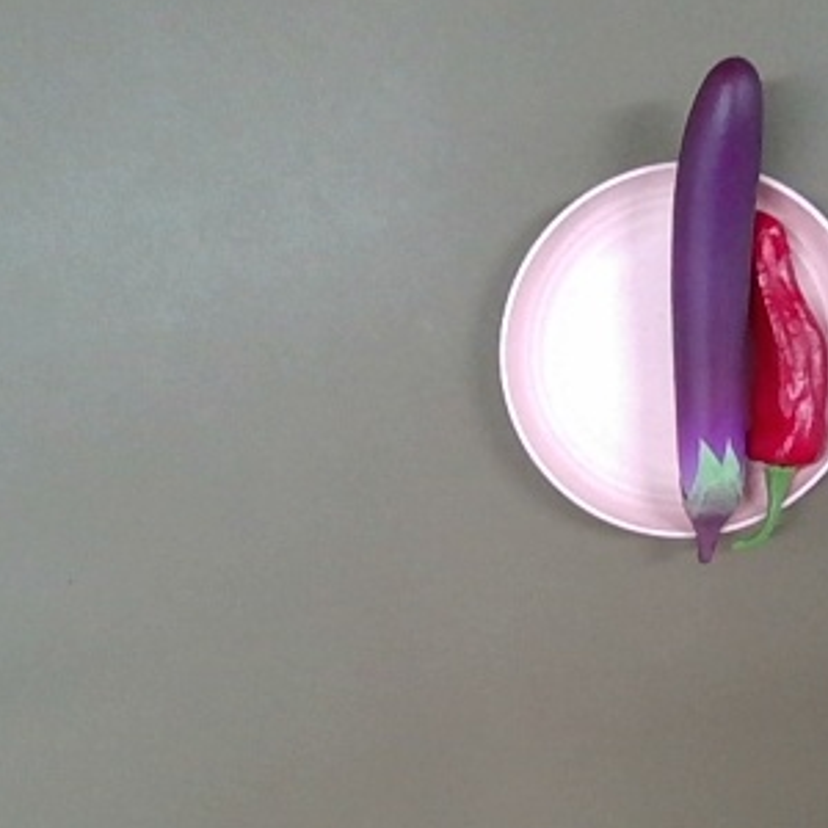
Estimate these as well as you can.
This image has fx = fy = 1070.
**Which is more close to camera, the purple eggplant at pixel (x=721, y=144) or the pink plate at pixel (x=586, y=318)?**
the purple eggplant

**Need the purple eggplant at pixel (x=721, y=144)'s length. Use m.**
0.250 m

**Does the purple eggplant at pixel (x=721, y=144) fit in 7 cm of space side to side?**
yes

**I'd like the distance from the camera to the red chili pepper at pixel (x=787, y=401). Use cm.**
55.6 cm

